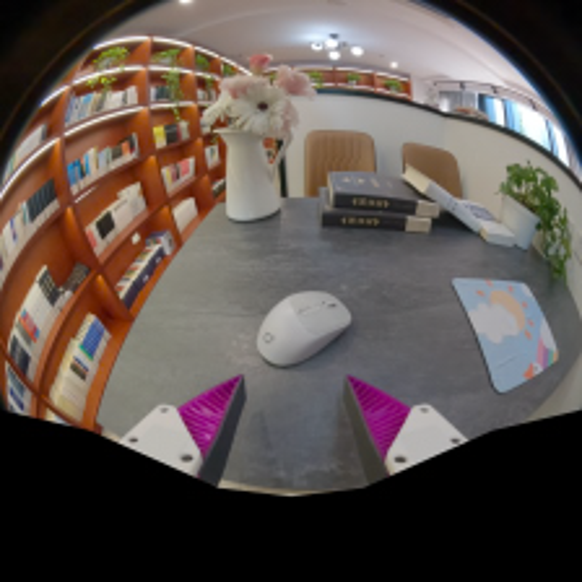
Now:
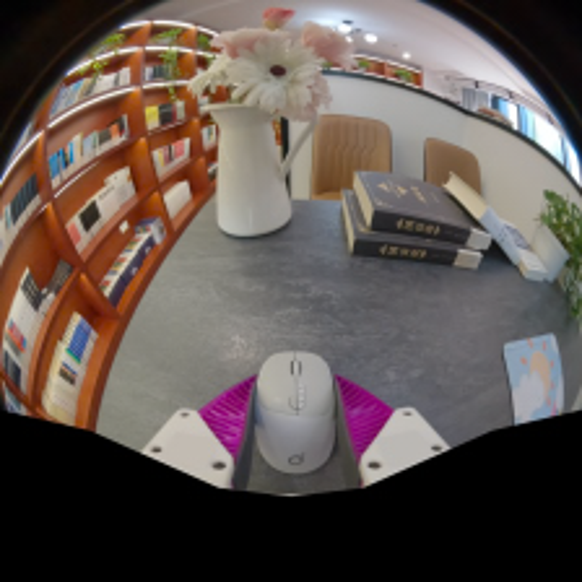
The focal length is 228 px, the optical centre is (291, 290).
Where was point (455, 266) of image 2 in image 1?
[408, 230]
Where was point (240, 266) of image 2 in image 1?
[243, 237]
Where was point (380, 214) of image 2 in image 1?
[338, 195]
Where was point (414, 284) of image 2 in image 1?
[368, 241]
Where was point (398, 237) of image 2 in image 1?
[355, 211]
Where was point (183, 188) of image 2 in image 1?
[189, 204]
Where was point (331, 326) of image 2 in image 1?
[303, 263]
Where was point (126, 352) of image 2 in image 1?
[158, 291]
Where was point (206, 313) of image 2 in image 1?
[219, 262]
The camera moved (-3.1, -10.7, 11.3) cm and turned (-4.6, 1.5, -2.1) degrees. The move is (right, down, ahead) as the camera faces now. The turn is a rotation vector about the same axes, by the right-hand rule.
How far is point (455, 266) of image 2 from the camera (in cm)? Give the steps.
Match in image 1: (408, 230)
Lens distortion: too large to triangulate
Depth by eye ≈ 29.4 cm
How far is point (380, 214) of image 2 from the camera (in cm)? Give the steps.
Match in image 1: (338, 195)
Lens distortion: too large to triangulate
Depth by eye ≈ 27.6 cm
